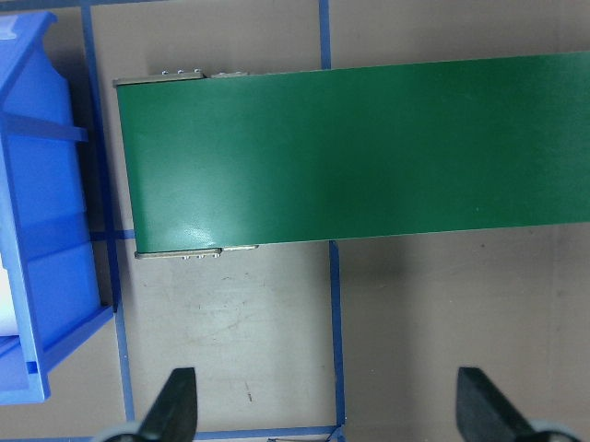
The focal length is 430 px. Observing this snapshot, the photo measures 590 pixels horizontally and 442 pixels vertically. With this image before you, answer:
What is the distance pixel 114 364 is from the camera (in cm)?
48.0

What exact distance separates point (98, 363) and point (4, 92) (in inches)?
11.90

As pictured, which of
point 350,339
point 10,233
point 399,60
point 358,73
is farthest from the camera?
point 350,339

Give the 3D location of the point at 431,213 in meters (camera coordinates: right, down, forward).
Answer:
(0.122, -0.009, 0.388)

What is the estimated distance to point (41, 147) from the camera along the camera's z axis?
37.5 centimetres

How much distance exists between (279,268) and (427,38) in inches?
11.16

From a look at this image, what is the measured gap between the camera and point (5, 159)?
0.315 meters

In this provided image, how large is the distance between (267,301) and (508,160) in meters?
0.278

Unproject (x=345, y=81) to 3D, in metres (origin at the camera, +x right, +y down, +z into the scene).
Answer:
(0.042, -0.124, 0.374)

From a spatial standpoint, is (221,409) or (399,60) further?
(221,409)

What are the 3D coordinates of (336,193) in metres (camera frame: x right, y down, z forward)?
(0.035, -0.026, 0.386)

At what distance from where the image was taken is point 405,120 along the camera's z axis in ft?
1.242

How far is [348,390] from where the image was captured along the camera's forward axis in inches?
19.05

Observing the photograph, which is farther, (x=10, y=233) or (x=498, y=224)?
(x=498, y=224)

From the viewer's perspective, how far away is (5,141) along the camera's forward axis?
0.317 meters

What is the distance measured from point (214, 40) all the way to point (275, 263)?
0.240m

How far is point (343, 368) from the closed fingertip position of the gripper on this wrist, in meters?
0.340

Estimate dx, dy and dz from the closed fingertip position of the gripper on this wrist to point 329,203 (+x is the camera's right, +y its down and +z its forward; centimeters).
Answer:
(1.7, -7.5, 22.7)

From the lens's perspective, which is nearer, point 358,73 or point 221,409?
point 358,73

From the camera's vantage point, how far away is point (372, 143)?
1.250 ft

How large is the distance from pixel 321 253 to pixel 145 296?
7.83 inches

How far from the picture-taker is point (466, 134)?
0.380m

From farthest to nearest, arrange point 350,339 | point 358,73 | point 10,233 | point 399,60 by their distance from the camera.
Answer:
1. point 350,339
2. point 399,60
3. point 358,73
4. point 10,233

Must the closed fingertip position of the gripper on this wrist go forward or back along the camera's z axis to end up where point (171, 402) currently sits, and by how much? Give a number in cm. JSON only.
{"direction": "back", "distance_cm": 4.0}

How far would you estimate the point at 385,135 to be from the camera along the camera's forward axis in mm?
380

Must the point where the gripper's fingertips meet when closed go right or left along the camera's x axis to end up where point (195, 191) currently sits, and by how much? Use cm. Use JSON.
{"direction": "left", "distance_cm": 10.4}

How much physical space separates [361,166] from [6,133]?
0.928 feet
